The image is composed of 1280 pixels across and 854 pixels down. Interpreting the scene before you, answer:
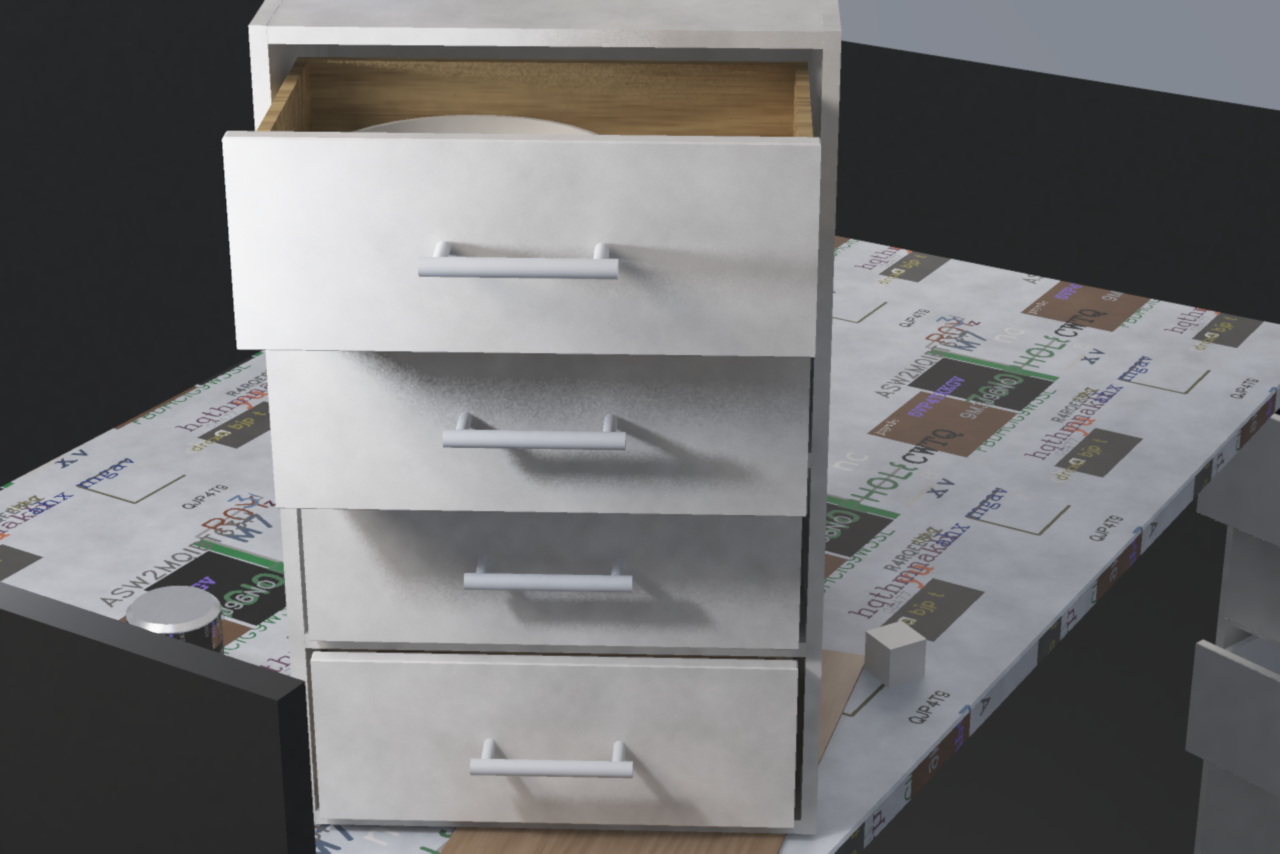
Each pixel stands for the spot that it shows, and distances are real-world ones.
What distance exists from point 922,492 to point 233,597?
60.7 centimetres

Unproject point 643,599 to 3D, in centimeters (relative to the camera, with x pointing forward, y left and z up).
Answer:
(169.4, -0.2, -11.2)

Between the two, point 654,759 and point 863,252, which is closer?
point 654,759

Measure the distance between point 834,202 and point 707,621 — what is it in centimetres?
29.6

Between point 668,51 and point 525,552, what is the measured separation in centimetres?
36.6

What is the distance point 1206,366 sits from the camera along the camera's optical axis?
2.528 meters

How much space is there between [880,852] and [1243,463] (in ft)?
2.731

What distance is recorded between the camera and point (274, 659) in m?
2.004

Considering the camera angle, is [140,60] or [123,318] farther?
[140,60]

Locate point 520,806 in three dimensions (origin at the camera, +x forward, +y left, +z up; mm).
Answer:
(1763, 81, -258)

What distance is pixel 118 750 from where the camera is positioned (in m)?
1.211

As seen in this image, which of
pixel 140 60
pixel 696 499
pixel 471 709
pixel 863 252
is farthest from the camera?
pixel 140 60

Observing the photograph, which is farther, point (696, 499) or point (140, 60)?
point (140, 60)

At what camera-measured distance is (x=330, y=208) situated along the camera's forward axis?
4.649 feet

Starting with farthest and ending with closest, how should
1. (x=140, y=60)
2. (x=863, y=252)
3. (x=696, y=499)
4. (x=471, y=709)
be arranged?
(x=140, y=60), (x=863, y=252), (x=471, y=709), (x=696, y=499)

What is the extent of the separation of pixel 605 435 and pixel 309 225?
0.221 m

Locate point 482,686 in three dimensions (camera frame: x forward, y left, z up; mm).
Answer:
(1725, 105, -172)

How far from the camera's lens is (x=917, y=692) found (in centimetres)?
195.7

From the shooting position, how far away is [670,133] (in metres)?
1.629

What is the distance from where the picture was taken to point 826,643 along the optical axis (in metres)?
2.026

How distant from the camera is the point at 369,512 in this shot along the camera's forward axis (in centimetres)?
167.5

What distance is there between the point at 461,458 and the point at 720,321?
214 millimetres

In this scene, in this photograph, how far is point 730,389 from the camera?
5.051ft
